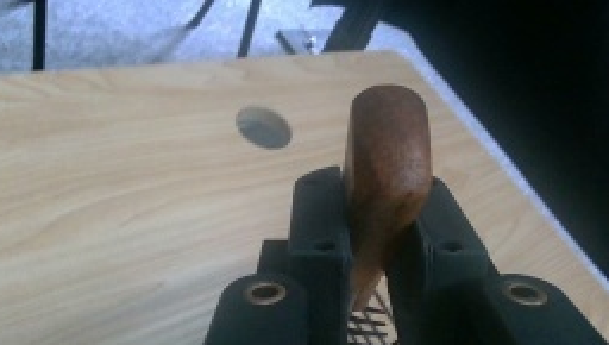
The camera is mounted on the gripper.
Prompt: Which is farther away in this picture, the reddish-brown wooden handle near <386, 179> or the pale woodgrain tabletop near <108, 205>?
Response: the pale woodgrain tabletop

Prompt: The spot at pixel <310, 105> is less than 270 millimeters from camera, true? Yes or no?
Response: no

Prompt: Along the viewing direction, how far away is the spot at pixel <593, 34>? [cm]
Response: 123.2 centimeters

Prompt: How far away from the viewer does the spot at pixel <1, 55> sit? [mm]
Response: 1187 millimeters

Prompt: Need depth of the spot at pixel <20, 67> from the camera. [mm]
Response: 1189 millimeters

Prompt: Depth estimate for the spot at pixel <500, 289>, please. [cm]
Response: 7.1 centimeters

